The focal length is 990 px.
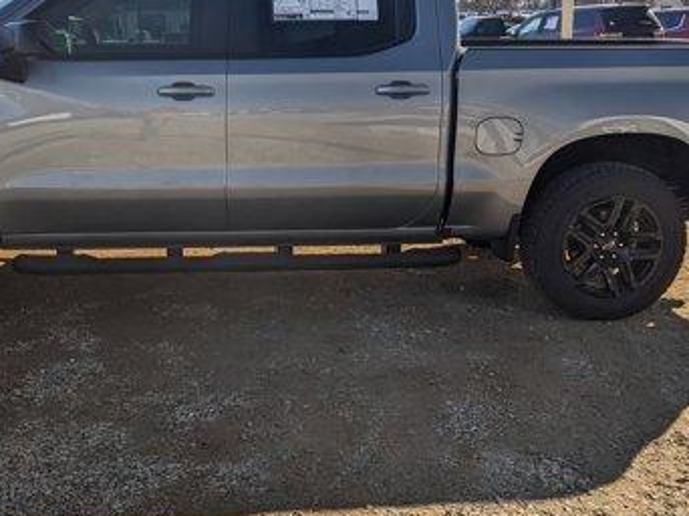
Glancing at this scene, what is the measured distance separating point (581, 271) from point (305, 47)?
6.13 feet

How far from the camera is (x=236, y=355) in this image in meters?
4.74

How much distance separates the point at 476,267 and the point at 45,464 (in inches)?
137

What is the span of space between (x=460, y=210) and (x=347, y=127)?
752 mm

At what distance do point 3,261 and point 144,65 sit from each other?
191 cm

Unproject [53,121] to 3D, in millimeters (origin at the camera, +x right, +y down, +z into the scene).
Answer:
(-1401, -655, 4679)

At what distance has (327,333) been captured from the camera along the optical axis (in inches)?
200

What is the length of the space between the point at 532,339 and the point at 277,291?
60.4 inches

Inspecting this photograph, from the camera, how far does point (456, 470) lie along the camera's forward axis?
3.72 metres

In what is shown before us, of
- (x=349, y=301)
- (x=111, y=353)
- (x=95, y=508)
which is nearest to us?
(x=95, y=508)

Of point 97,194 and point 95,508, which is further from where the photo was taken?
point 97,194

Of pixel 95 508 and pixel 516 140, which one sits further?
pixel 516 140

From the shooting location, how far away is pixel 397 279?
6102 millimetres

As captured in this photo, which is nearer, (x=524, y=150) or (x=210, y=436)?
(x=210, y=436)

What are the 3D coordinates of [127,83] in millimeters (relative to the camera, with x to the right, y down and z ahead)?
(-1039, -836, 4689)

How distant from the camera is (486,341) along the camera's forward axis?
5.04 m

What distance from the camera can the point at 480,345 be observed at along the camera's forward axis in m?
4.99

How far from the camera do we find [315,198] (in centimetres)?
496

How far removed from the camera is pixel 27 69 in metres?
4.63

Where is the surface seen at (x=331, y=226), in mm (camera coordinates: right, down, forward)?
(-70, -160, 5078)

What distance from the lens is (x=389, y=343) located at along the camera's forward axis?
4965 millimetres

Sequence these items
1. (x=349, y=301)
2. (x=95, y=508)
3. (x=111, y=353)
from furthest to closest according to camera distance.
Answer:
(x=349, y=301) > (x=111, y=353) > (x=95, y=508)

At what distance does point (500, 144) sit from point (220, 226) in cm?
147
